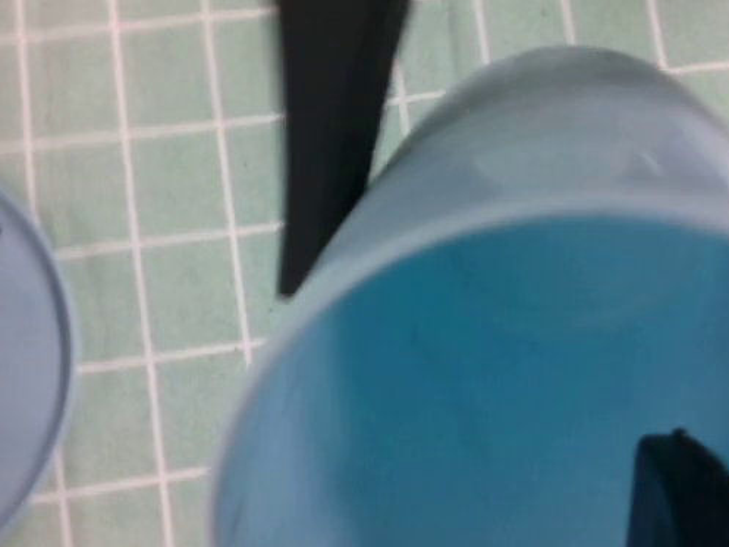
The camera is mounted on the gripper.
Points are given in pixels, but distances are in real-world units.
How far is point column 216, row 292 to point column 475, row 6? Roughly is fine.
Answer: 17 cm
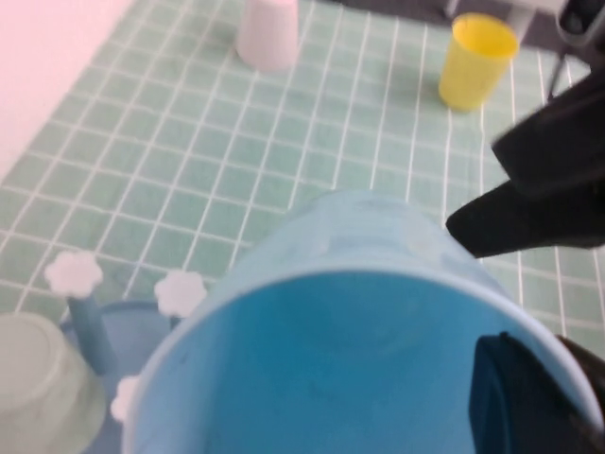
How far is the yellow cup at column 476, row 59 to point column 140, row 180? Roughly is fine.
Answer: 40 cm
